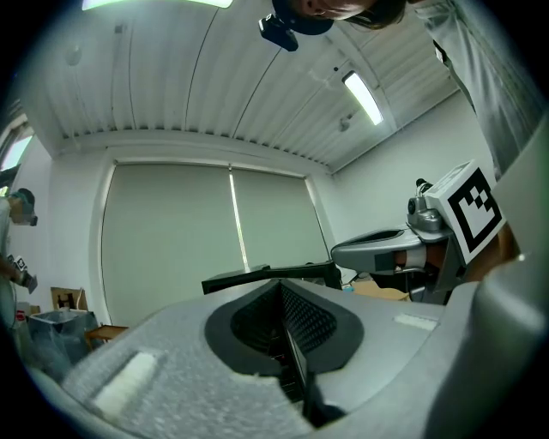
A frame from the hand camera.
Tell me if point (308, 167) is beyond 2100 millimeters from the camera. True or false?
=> True
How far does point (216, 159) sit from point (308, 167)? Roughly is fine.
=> Roughly 197 centimeters in a straight line.
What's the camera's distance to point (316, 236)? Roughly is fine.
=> 253 centimeters.
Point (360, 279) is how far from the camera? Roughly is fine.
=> It's 241 centimeters away.
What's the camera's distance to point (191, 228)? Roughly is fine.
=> Roughly 140 centimeters from the viewpoint.
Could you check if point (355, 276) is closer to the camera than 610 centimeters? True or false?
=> True
